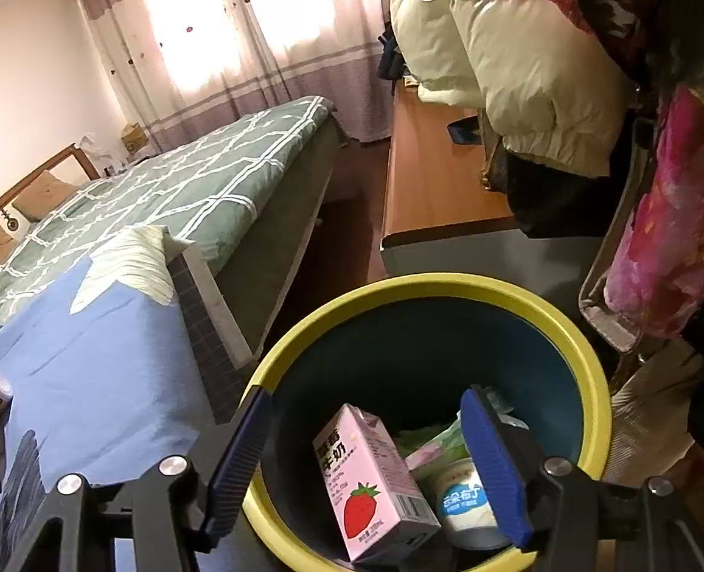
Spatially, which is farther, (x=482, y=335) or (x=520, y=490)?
(x=482, y=335)

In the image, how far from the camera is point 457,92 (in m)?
0.283

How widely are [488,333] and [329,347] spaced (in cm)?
12.8

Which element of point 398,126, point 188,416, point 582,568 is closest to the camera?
point 582,568

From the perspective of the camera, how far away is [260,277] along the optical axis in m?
1.066

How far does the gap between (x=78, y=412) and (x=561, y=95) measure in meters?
0.392

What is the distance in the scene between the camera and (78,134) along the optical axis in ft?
8.071

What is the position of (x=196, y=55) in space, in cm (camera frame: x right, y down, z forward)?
(-133.1, -196.6, 253.7)

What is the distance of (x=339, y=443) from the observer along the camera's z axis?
26.0cm

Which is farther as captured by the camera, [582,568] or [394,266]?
[394,266]

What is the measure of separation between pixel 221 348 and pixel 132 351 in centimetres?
31.8

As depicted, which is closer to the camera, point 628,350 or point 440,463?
point 628,350

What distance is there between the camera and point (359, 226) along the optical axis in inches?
79.57

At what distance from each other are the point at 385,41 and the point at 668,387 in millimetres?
2597

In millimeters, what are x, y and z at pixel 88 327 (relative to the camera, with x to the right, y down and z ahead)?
(-254, 37, 294)

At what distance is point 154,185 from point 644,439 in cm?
193.8

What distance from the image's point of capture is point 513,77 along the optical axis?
194mm

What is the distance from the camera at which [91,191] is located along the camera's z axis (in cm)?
218.2

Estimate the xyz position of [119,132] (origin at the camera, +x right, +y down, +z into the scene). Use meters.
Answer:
(-2.297, -1.531, 2.948)

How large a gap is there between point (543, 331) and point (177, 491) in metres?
0.241

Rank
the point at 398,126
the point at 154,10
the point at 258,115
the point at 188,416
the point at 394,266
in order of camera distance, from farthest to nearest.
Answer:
1. the point at 154,10
2. the point at 258,115
3. the point at 398,126
4. the point at 394,266
5. the point at 188,416

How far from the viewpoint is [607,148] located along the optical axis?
0.665 feet

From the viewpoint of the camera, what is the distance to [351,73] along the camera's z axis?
252.3cm
